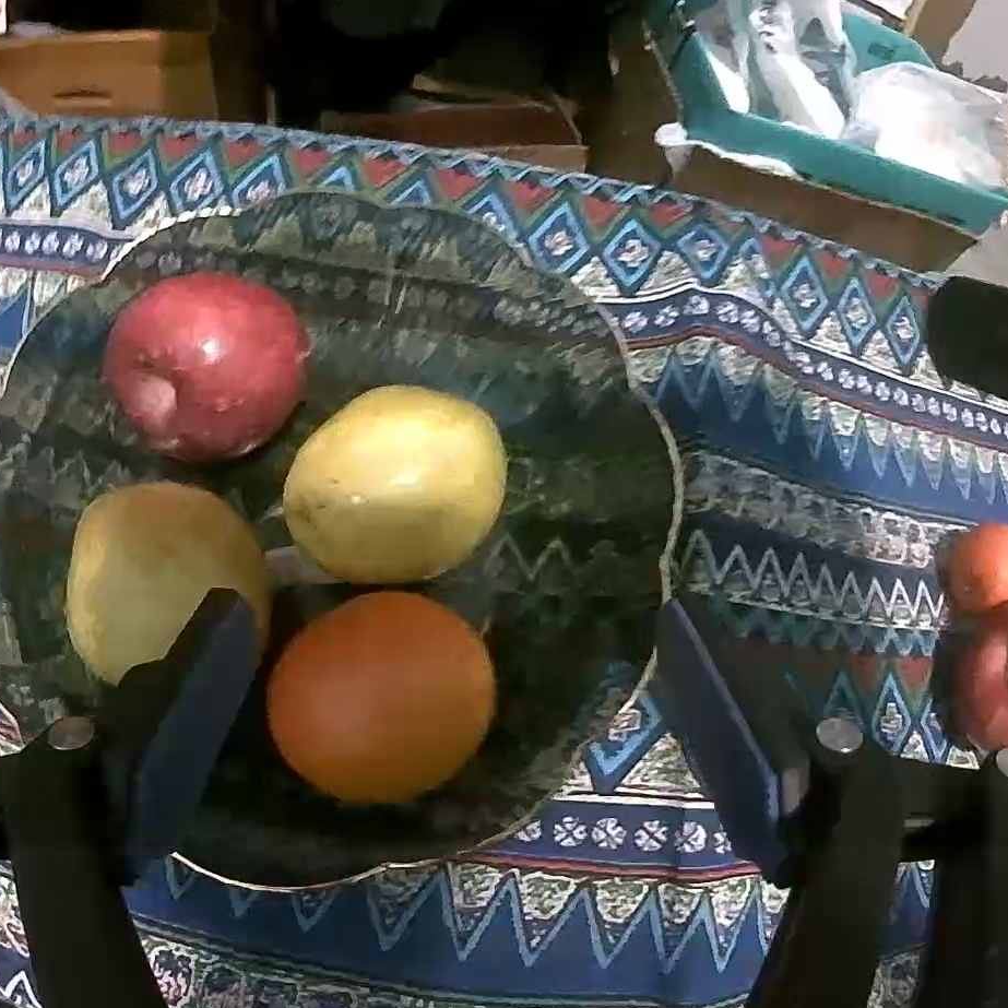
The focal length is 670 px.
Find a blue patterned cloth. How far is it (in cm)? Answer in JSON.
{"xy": [586, 958], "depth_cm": 16.7}
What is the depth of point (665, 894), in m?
0.173
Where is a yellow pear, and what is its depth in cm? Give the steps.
Location: (392, 490)
Opposite edges: (285, 484), (505, 484)
Apparent size = 505 − 285 = 220 px
True size ≈ 6.9 cm
Depth = focal length × true size ÷ apparent size = 670 × 6.9 ÷ 220 = 21.0 cm
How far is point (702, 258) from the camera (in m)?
0.295
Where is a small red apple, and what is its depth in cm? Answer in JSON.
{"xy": [204, 357], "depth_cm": 20.8}
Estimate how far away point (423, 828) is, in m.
0.160
